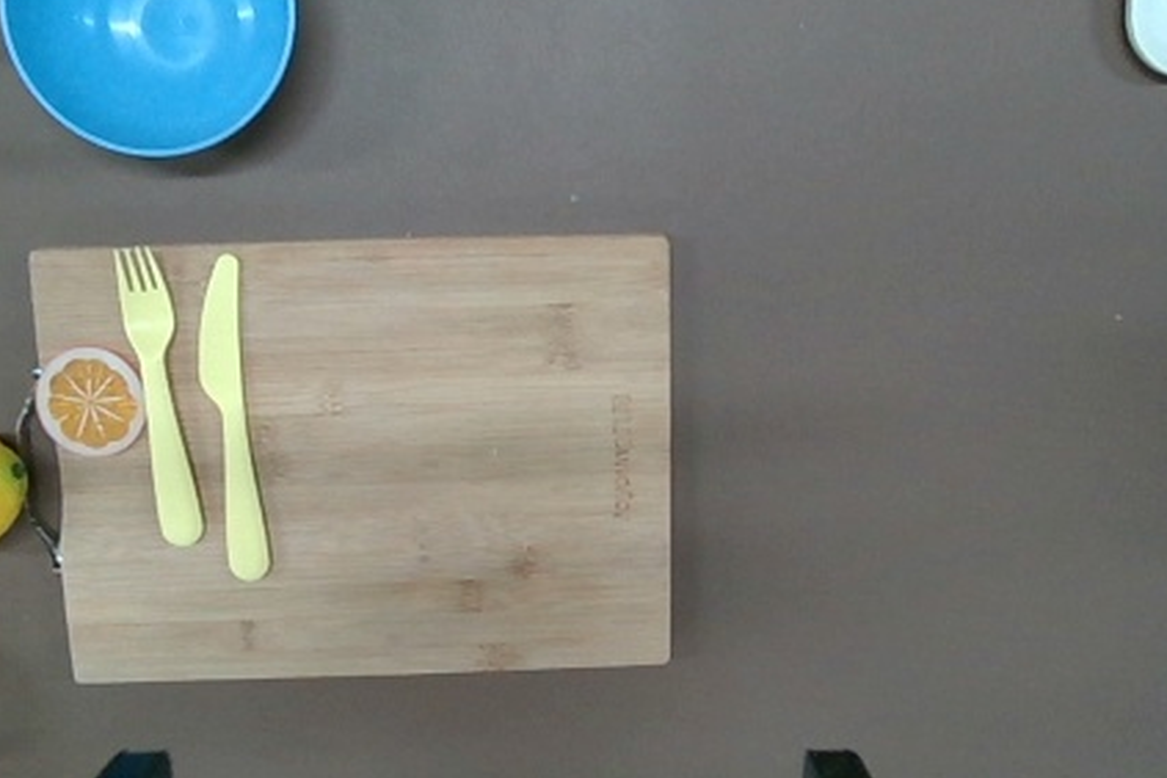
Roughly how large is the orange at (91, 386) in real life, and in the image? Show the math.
Real size ≈ 5.5 cm
Edge pixels: (91, 348), (91, 453)
Size in pixels = 453 − 348 = 105 px
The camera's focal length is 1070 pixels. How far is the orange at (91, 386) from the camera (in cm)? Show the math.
Depth = focal length × real size ÷ size in pixels = 1070 × 5.5 ÷ 105 = 56.0 cm
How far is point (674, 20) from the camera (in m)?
0.551
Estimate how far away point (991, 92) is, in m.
0.564
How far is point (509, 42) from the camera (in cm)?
55.0
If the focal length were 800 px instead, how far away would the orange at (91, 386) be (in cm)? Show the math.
Depth = focal length × real size ÷ size in pixels = 800 × 5.5 ÷ 105 = 41.9 cm
